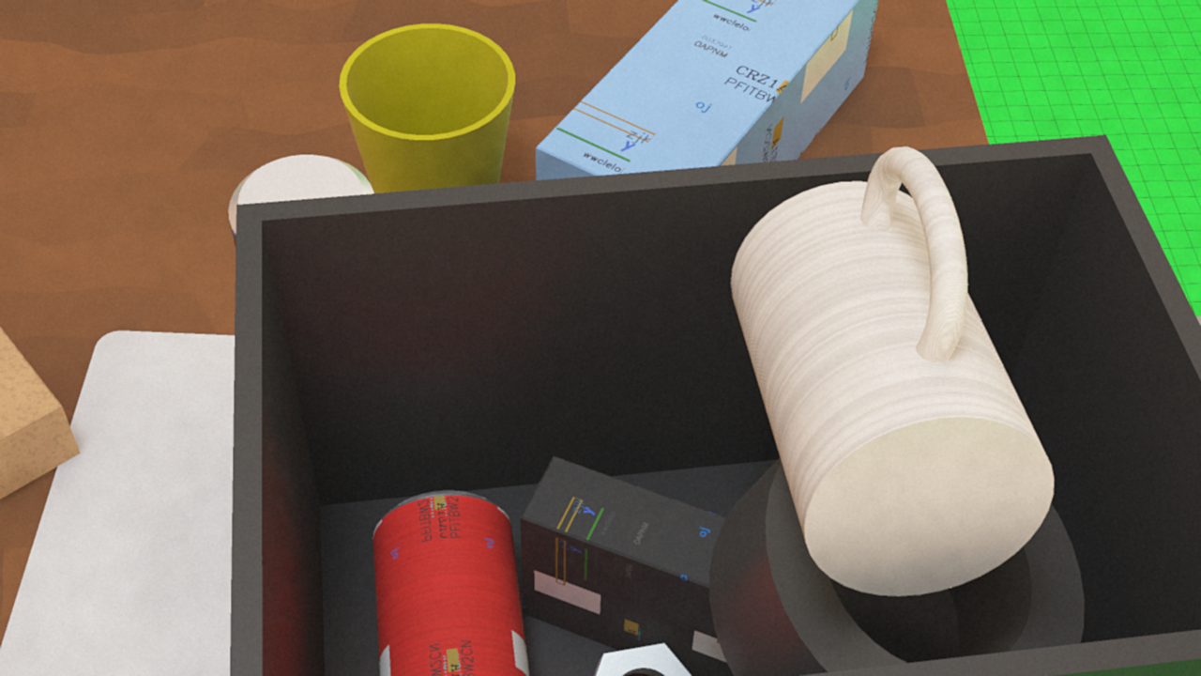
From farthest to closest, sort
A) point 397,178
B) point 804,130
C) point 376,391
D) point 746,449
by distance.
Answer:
point 804,130 → point 397,178 → point 746,449 → point 376,391

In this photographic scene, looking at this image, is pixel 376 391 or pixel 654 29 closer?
pixel 376 391

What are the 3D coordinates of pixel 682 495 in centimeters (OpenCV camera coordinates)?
(3.4, 6.5, 65.3)

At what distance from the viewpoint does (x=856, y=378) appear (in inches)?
17.51

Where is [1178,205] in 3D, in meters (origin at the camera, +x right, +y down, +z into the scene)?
(0.682, -0.156, 1.862)

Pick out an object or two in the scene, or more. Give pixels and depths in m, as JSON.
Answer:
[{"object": "mug", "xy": [887, 385], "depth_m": 0.438}, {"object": "box", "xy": [620, 565], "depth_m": 0.559}]

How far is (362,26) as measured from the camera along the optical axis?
0.85 m

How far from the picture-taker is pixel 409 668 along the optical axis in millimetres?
546

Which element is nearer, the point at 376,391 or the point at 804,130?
the point at 376,391

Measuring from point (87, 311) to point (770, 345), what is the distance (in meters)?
0.37

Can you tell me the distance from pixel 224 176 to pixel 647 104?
0.22 m

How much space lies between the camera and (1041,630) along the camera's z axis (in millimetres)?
515

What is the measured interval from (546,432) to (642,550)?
90 millimetres

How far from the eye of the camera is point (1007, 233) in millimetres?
574

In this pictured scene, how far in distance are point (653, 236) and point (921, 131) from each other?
0.988 ft

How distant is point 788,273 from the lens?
1.610ft

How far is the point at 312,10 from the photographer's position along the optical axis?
0.85 meters

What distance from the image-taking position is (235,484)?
17.75 inches
